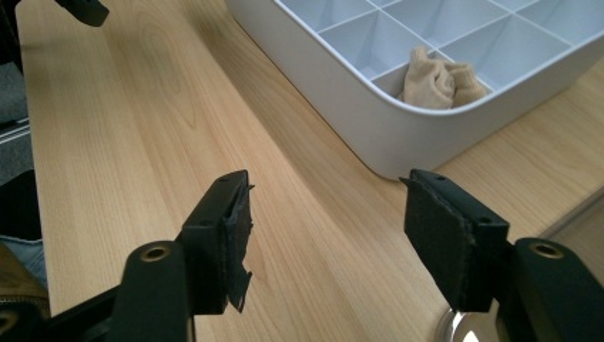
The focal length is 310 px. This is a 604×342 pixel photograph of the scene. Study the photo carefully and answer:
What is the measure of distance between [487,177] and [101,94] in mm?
338

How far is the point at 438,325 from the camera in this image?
0.17 m

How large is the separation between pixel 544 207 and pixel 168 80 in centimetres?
32.4

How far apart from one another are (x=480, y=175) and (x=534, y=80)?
0.07 meters

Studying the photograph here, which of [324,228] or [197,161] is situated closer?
[324,228]

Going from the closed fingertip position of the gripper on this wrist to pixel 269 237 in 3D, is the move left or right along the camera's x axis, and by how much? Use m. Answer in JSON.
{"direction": "left", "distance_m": 0.030}

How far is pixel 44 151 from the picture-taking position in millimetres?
255

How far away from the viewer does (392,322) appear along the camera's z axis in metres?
0.18

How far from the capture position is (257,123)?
0.26 meters

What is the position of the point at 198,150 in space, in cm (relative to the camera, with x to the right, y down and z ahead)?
(-8.2, -1.6, 24.8)

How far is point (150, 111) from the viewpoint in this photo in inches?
10.78

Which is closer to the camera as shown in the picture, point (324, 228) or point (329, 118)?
point (324, 228)

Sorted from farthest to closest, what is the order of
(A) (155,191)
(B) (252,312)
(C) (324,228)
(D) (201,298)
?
1. (A) (155,191)
2. (C) (324,228)
3. (B) (252,312)
4. (D) (201,298)

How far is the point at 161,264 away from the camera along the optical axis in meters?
0.06

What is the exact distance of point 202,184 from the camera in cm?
23.1

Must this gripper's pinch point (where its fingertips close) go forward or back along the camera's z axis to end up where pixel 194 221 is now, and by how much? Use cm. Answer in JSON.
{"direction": "back", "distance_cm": 4.2}

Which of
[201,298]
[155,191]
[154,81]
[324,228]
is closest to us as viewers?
[201,298]

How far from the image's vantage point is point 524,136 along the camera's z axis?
241 mm

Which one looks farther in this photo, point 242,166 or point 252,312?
point 242,166

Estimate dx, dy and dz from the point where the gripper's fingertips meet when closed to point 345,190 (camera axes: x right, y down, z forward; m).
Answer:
(0.023, 0.007, 0.111)

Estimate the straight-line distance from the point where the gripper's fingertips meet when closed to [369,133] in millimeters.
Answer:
94

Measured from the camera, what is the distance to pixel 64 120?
0.27m

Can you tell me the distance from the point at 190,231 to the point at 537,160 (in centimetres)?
25.8

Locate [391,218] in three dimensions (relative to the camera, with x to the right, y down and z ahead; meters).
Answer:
(0.061, 0.032, 0.210)

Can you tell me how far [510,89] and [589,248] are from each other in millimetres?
118

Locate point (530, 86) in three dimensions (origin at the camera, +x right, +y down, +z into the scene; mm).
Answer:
(137, -51, 184)

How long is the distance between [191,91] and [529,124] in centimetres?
28.9
